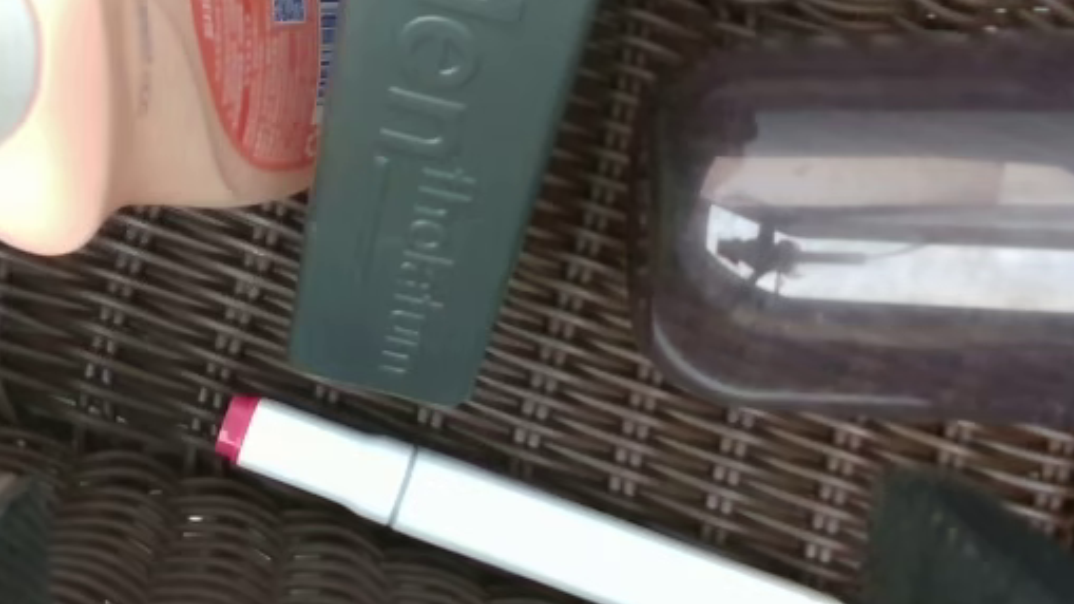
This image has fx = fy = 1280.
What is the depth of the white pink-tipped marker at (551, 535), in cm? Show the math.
Physical size ≈ 1.6 cm
Edge pixels: (536, 580), (564, 501)
Apparent size = √((564 - 536)² + (580 - 501)²) = 84 px
Distance from the camera = focal length · physical size / apparent size = 1280 · 1.6 / 84 = 24.4 cm
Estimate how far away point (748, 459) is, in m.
0.265
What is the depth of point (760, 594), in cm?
25.1
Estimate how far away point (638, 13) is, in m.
0.262
